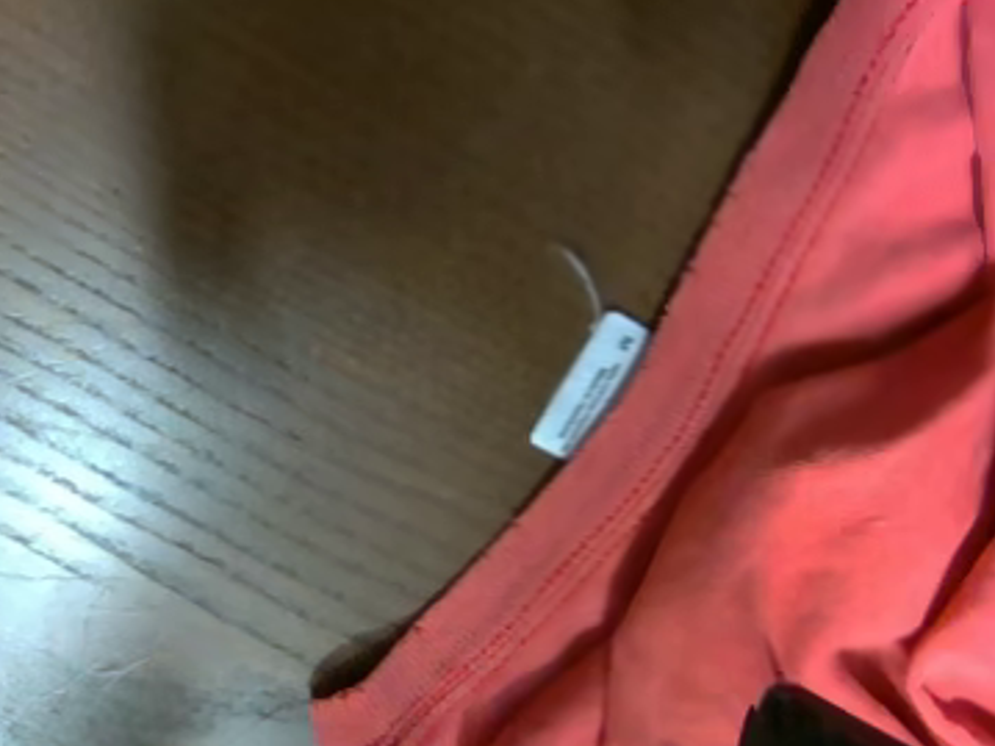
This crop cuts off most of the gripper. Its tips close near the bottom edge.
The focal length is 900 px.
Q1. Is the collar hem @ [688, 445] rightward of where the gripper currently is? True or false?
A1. true

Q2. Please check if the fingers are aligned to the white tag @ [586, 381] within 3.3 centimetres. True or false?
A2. false

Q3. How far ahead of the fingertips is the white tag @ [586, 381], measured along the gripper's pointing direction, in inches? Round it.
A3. About 4 inches, forward only.

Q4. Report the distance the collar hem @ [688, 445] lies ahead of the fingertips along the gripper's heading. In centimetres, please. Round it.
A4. About 10 centimetres.

